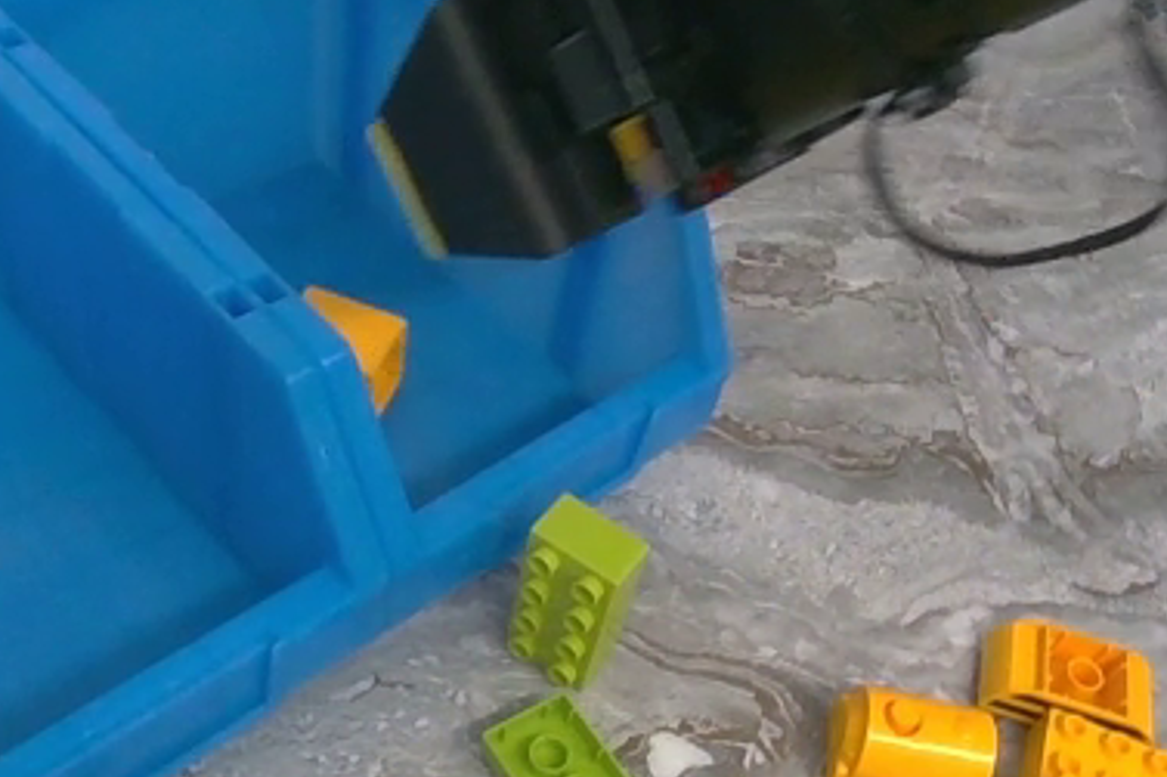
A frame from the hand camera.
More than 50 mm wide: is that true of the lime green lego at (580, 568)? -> Nope.
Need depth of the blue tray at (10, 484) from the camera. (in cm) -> 40.7
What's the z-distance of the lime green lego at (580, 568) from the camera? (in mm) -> 361
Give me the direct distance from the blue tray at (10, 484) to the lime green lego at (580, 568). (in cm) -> 20.0
